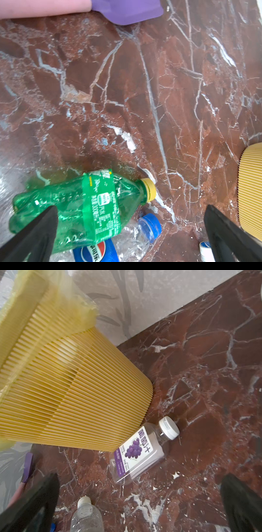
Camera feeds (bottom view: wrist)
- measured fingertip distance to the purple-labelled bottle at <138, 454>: 233 mm
